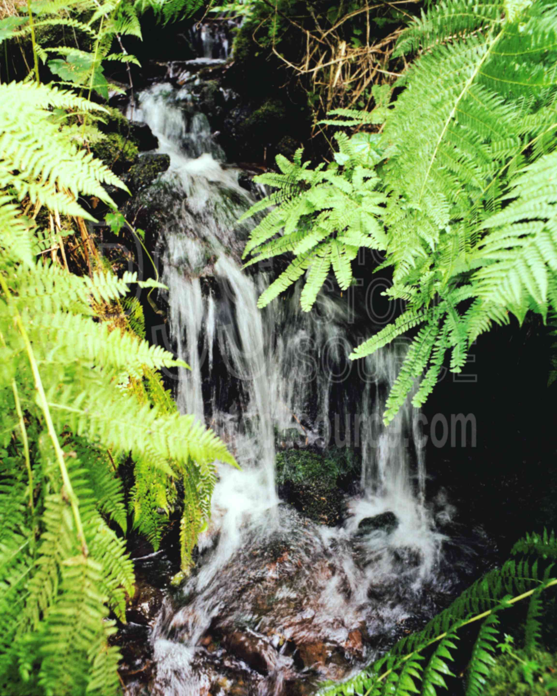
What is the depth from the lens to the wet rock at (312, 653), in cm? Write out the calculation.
Opposite edges: (298, 650), (332, 650)
Actual span parallel to the image plane ≈ 21.8 cm
Span in pixels = 332 − 298 = 34 px
Focal length ≈ 370 px
Distance = focal length × actual span / span in pixels = 370 × 21.8 / 34 = 237.2 cm
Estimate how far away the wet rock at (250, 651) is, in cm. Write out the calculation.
Opposite edges: (228, 633), (277, 667)
Actual span parallel to the image plane ≈ 39.0 cm
Span in pixels = √((277 − 228)² + (667 − 633)²) = 60 px
Distance = focal length × actual span / span in pixels = 370 × 39.0 / 60 = 240.5 cm
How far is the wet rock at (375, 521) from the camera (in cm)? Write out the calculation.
Opposite edges: (357, 531), (397, 520)
Actual span parallel to the image plane ≈ 37.5 cm
Span in pixels = √((397 − 357)² + (531 − 520)²) = 41 px
Distance = focal length × actual span / span in pixels = 370 × 37.5 / 41 = 338.4 cm
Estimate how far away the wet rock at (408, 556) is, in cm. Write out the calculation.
Opposite edges: (394, 557), (420, 557)
Actual span parallel to the image plane ≈ 22.3 cm
Span in pixels = 420 − 394 = 26 px
Distance = focal length × actual span / span in pixels = 370 × 22.3 / 26 = 317.3 cm
